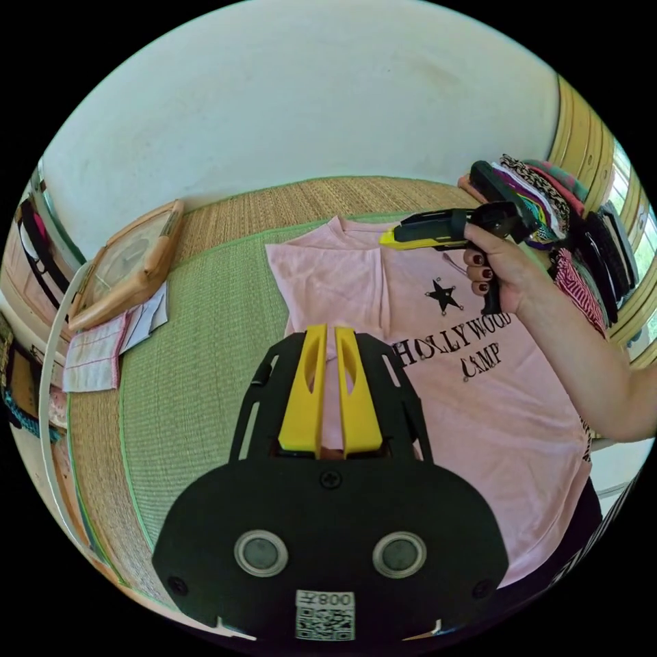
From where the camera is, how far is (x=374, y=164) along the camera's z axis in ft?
1.901

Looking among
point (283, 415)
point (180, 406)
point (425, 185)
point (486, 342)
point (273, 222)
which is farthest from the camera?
point (425, 185)

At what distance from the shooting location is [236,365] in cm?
27.2

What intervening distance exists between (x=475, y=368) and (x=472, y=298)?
0.158 m

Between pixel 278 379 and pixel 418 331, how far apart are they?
274mm

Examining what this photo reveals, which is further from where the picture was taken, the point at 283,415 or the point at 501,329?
the point at 501,329

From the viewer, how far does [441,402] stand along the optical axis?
0.813 feet

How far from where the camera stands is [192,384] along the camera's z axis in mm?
253

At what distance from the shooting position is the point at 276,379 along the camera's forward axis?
84 millimetres

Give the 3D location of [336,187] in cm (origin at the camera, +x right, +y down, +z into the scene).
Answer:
(1.3, -49.3, 54.2)

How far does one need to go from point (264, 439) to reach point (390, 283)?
0.340m

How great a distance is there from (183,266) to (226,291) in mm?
187

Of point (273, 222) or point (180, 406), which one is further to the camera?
point (273, 222)

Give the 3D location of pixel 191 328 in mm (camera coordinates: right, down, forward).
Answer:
(-259, -11, 298)

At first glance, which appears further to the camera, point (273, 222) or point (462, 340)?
point (273, 222)

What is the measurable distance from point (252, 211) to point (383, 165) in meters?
0.558

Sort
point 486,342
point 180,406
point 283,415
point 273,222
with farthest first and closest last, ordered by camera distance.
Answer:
point 273,222, point 486,342, point 180,406, point 283,415

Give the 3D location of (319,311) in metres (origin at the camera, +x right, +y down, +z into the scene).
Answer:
(-0.021, -0.037, 0.312)

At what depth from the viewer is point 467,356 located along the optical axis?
28.0 centimetres

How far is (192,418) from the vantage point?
229mm

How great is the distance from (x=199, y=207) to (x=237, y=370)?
2.172 feet

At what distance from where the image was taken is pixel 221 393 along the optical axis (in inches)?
9.88

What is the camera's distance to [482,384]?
0.257 metres
